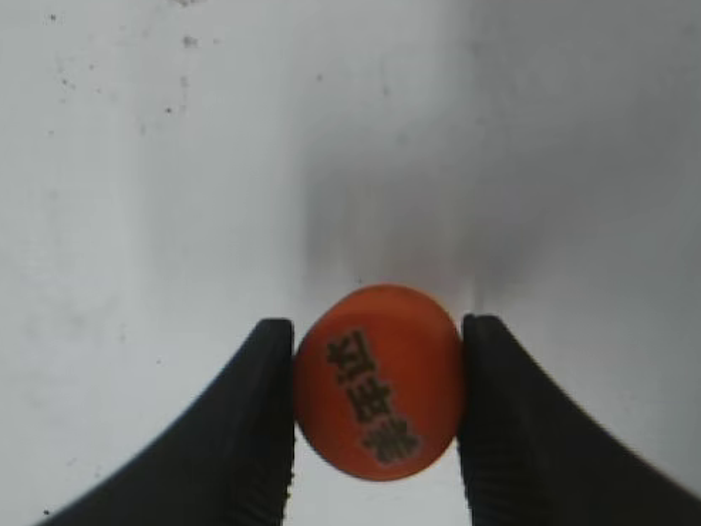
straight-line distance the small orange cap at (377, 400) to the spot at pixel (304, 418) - 1.2 centimeters
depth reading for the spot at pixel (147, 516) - 7.0 centimeters
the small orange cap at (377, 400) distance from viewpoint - 10.7 centimeters
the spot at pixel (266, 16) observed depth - 12.7 centimeters
